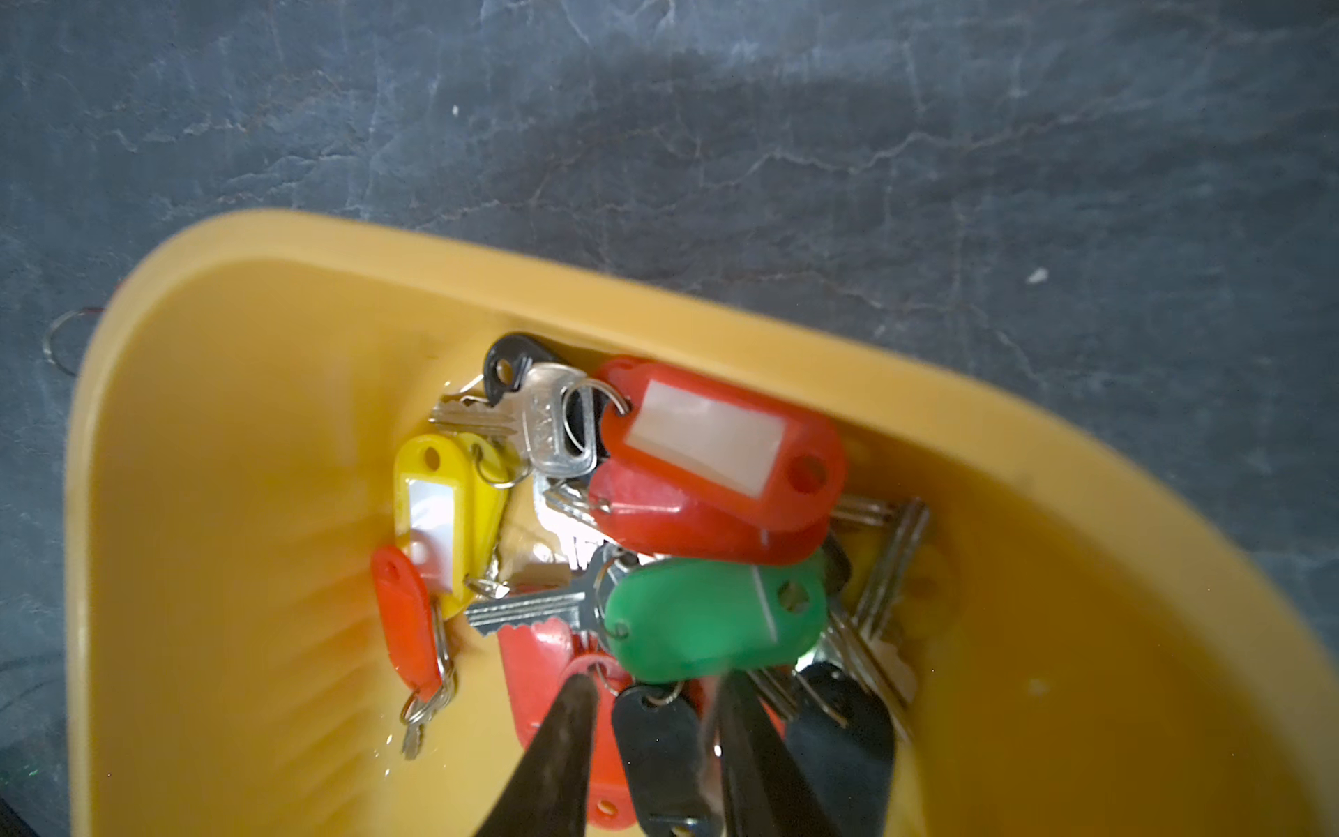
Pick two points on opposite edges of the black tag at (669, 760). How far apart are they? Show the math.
Physical size ≈ 1.9 cm
Edges: (624, 768), (701, 756)
Size in the image = √((701 − 624)² + (768 − 756)²) = 78 px
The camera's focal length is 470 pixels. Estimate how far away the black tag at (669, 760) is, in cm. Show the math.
Depth = focal length × physical size ÷ size in the image = 470 × 1.9 ÷ 78 = 11.4 cm
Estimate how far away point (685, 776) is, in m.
0.108
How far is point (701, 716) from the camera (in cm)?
10.5
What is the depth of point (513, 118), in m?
0.117
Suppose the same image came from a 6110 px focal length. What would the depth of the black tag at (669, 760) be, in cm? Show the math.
Depth = focal length × physical size ÷ size in the image = 6110 × 1.9 ÷ 78 = 148.8 cm
